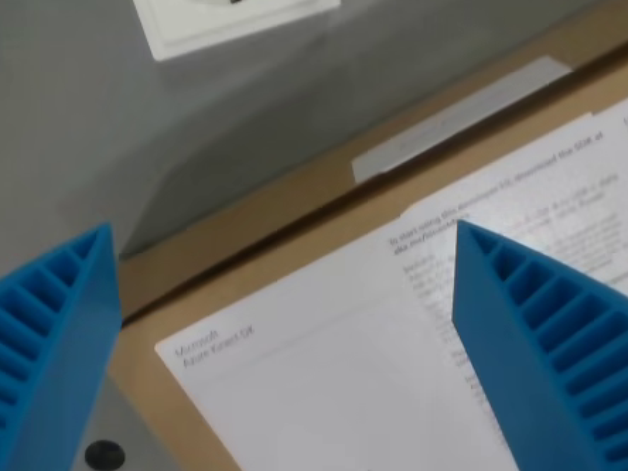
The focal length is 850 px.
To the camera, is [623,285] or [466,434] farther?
[466,434]

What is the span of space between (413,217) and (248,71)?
8.8 centimetres

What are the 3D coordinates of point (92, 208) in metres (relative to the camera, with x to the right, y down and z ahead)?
(-0.087, -0.011, 0.335)

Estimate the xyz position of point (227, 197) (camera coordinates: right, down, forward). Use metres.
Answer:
(-0.034, -0.015, 0.336)

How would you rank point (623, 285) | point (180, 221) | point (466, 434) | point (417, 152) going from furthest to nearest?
point (180, 221)
point (466, 434)
point (623, 285)
point (417, 152)

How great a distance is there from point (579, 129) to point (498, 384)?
0.498 feet

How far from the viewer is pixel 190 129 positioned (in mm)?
324

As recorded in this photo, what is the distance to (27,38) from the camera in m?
0.307

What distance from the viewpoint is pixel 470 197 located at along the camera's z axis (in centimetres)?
27.5

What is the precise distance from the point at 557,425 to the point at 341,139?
0.226 metres

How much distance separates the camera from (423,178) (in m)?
0.272

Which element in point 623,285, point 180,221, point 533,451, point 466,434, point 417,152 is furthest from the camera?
point 180,221

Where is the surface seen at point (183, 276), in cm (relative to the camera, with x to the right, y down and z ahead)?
(-4.5, 1.4, 28.9)

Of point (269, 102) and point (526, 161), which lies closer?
point (526, 161)

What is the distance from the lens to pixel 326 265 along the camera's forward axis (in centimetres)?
28.2

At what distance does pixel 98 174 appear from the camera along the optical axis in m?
0.329

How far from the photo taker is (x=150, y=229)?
1.115 feet

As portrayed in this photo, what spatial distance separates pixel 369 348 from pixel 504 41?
0.401 ft

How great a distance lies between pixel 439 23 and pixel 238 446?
0.169m

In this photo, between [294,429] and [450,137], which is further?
[294,429]

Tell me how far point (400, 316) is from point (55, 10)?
0.163m

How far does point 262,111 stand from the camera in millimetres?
322

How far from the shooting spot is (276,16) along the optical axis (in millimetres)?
261
